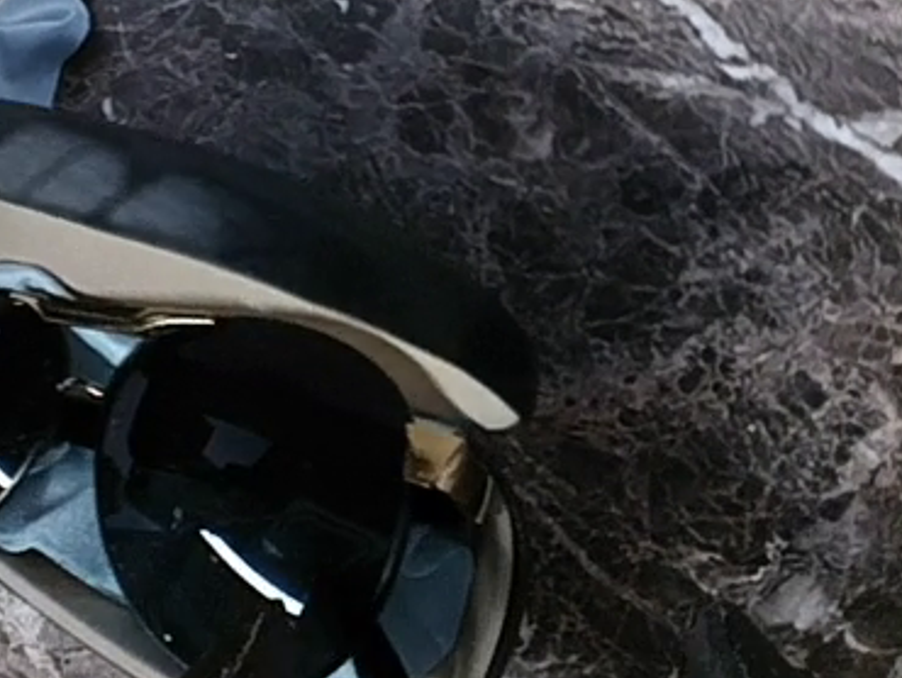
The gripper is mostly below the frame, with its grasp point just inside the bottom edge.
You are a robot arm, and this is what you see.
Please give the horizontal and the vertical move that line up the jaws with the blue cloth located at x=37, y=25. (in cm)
14.6 centimeters left / 4.2 centimeters up
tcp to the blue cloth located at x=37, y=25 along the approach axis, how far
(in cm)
Approximately 18.2 centimeters
